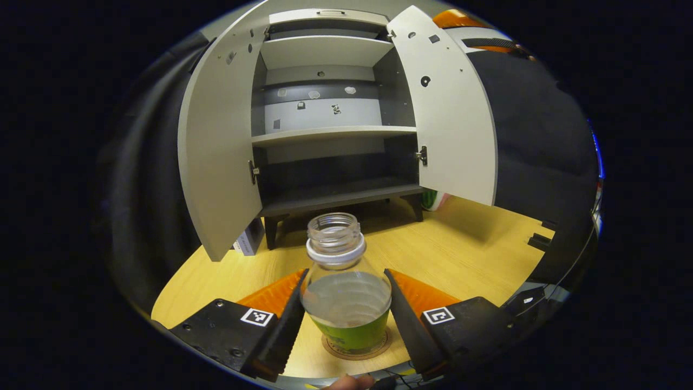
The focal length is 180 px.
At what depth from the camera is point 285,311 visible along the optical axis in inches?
3.07

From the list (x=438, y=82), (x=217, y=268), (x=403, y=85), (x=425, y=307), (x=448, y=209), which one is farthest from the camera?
(x=448, y=209)

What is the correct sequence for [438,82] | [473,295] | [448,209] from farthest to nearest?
[448,209] → [438,82] → [473,295]

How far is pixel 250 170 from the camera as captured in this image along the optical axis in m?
0.331

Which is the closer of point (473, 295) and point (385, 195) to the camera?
point (473, 295)

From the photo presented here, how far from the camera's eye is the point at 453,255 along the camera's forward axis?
0.338m

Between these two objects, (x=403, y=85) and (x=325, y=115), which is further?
(x=325, y=115)

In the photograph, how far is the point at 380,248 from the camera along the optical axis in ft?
1.384

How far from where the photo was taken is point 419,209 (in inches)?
20.29

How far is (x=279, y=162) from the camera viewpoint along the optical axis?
57.9 cm

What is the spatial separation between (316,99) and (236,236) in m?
0.621

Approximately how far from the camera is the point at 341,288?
98mm

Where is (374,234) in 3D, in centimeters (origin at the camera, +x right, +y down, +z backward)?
(8.5, 12.3, -49.0)

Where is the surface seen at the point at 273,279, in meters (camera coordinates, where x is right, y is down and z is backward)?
(-0.164, 0.210, -0.326)

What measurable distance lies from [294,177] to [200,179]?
0.462 meters

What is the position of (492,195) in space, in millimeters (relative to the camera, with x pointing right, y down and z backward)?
(275, -5, -237)

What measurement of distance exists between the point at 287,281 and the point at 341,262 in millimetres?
59

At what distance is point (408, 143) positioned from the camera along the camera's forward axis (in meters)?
0.485

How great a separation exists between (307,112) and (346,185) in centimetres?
36.7

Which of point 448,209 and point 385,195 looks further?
point 448,209

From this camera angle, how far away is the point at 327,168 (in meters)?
0.626

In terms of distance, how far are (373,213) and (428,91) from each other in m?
0.498

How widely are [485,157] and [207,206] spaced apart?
45.3 cm
